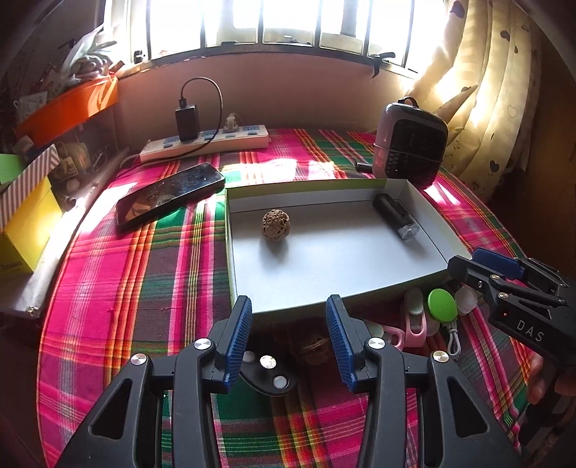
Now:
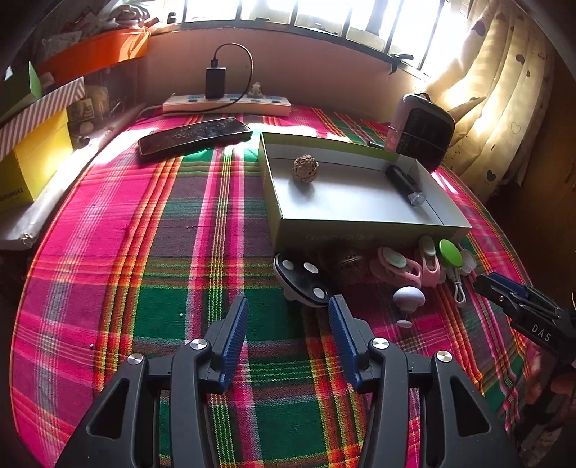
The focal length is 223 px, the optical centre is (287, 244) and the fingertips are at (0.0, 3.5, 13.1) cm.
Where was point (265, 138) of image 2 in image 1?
[230, 195]
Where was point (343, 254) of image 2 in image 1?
[306, 339]
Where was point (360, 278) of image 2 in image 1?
[325, 360]
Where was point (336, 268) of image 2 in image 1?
[299, 353]
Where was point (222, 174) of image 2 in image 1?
[193, 241]
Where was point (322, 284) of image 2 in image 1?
[285, 370]
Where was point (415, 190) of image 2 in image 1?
[406, 222]
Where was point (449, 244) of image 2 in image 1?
[441, 293]
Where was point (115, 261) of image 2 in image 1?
[106, 344]
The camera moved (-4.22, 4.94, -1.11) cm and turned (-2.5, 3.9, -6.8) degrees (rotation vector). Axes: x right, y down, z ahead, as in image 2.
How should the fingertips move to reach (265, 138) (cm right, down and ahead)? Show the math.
Same point in image 1: (230, 195)
Lens distortion: small
Without the rotation = (230, 195) rotated by (2.5, -3.9, 6.8) degrees = (220, 176)
Disparity in x = 220 - 265 = -45 px
Pixels from centre = 220 - 287 = -67 px
Depth = (focal length * move right - pixels from centre * move ahead) / disparity = (223 * (-4.22) - (-67) * (-1.11)) / (-45) = (-941.06 - 74.37) / (-45) = -1015.43 / (-45) = 22.6 cm
Right of the camera ≈ -2.4 cm
Down from the camera ≈ -11.7 cm
Offset = (right, down, depth) - fingertips = (-2.4, -11.7, 22.6) - (0.0, 3.5, 13.1) = (-2.4, -15.2, 9.5) cm
Is that point where the fingertips would close? no
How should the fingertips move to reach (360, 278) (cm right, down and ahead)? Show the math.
Same point in image 1: (325, 360)
Lens distortion: too large to triangulate
Depth ≈ 14.9 cm
Right of the camera ≈ 5.1 cm
Down from the camera ≈ 2.4 cm
Offset = (right, down, depth) - fingertips = (5.1, 2.4, 14.9) - (0.0, 3.5, 13.1) = (5.1, -1.1, 1.8) cm
Is that point where the fingertips would close? no
